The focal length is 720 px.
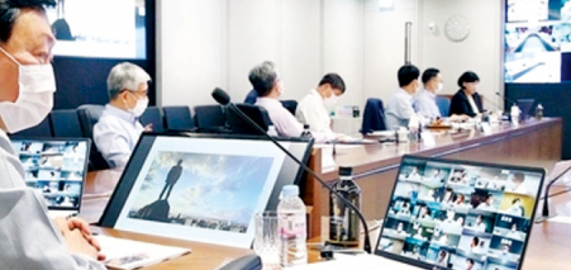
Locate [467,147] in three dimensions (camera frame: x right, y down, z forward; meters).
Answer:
(1.13, 0.08, 4.58)

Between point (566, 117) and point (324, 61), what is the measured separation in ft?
10.2

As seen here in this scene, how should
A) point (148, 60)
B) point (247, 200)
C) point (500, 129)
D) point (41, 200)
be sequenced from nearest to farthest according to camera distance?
1. point (41, 200)
2. point (247, 200)
3. point (500, 129)
4. point (148, 60)

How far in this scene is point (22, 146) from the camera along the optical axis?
211 centimetres

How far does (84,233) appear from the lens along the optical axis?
147cm

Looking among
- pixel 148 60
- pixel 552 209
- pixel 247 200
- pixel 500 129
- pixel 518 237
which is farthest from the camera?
pixel 148 60

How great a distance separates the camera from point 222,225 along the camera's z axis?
1.70m

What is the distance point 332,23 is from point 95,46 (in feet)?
13.3

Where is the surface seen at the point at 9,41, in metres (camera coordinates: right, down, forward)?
(-0.44, -0.15, 1.12)

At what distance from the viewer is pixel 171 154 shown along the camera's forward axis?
1871 millimetres

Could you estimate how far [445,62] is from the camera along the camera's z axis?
994 cm

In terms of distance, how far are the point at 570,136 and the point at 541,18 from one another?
154 cm

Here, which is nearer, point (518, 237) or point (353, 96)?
point (518, 237)

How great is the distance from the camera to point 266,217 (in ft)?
5.15

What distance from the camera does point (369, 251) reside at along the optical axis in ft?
5.13

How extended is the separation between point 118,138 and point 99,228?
6.22 feet

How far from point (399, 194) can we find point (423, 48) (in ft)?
29.0

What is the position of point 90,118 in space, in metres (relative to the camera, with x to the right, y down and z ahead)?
(-1.10, -0.09, 4.02)

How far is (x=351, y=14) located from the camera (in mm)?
10131

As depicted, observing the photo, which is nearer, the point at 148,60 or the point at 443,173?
the point at 443,173

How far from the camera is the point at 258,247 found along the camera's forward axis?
5.16ft

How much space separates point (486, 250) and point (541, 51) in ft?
28.6
